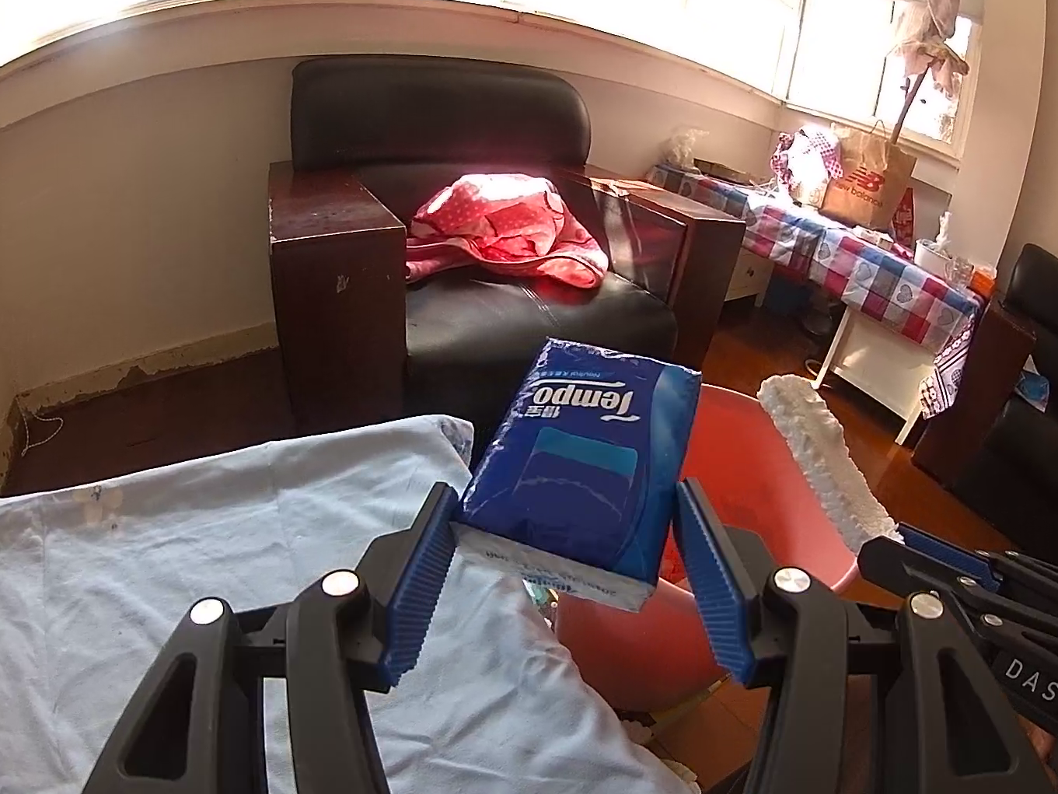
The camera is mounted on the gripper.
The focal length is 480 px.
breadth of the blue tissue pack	2 inches
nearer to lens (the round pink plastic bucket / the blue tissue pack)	The blue tissue pack
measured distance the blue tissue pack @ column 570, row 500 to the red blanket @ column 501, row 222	36 inches
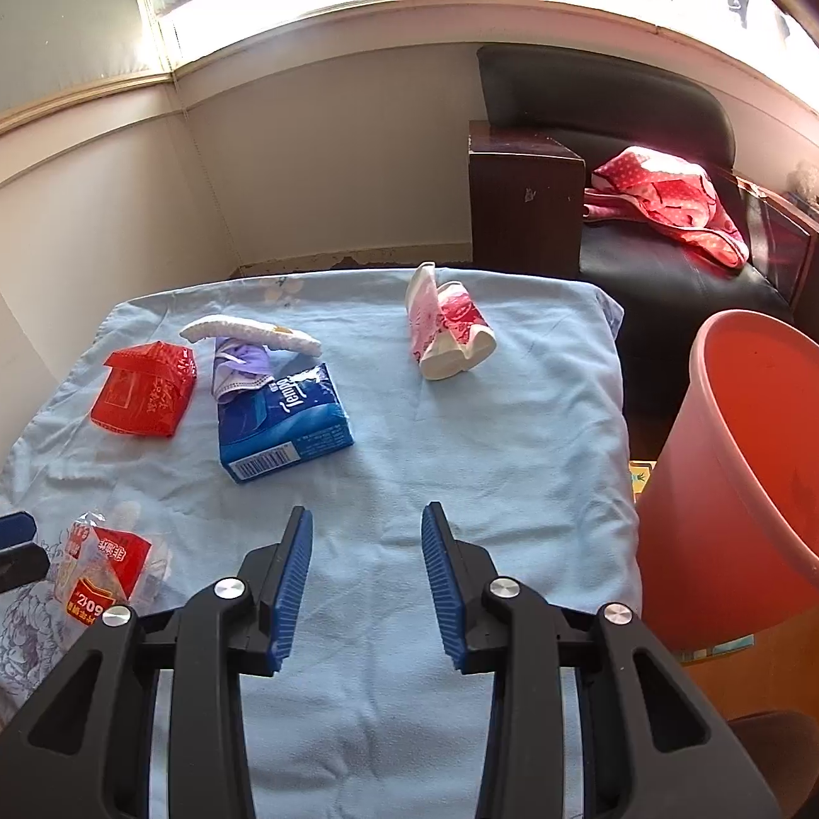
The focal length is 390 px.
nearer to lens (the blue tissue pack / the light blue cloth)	The light blue cloth
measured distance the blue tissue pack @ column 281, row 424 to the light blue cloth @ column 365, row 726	6 inches
